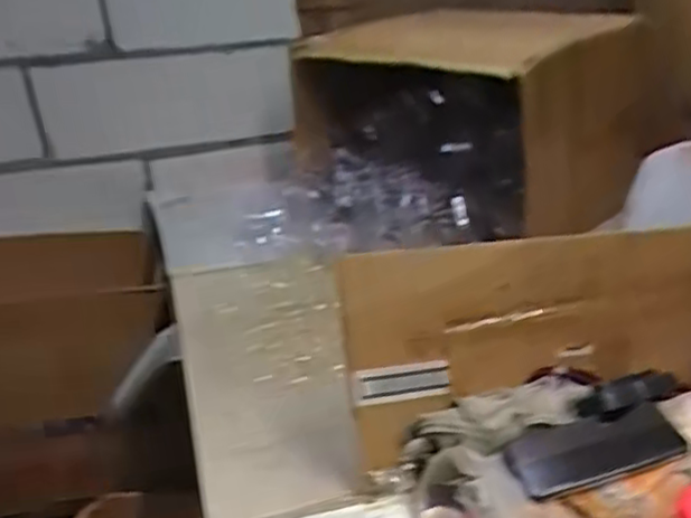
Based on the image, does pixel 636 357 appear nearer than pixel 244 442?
Yes

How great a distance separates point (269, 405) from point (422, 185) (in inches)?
24.93

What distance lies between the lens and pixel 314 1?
1802mm

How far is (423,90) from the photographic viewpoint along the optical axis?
151.4 centimetres

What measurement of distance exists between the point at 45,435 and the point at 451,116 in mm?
1051

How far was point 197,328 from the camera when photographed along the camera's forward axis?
4.242 ft

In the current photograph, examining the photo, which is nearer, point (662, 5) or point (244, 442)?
point (244, 442)

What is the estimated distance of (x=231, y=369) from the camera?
1085 millimetres

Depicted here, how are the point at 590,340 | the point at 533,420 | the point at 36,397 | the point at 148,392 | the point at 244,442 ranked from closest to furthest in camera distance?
the point at 533,420 < the point at 590,340 < the point at 244,442 < the point at 148,392 < the point at 36,397

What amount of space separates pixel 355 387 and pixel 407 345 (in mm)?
70

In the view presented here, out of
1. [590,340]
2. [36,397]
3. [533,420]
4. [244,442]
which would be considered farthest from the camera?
[36,397]

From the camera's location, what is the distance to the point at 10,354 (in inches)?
58.38

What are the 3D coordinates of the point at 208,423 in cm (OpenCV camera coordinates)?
(-17.9, 21.9, 101.4)

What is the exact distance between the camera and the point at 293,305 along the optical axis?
130.6cm

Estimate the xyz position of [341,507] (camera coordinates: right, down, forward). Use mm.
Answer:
(-5, 266, 800)

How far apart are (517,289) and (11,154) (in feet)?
4.212

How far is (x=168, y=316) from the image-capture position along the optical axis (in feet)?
4.756

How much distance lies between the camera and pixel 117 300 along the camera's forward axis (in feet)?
4.798

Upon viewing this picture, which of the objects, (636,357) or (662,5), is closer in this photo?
(636,357)

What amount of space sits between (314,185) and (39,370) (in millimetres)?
642

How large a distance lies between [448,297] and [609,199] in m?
1.006

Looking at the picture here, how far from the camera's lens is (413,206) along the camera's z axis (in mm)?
1472

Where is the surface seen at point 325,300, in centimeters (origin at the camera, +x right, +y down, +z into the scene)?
(-3.2, 7.2, 129.7)
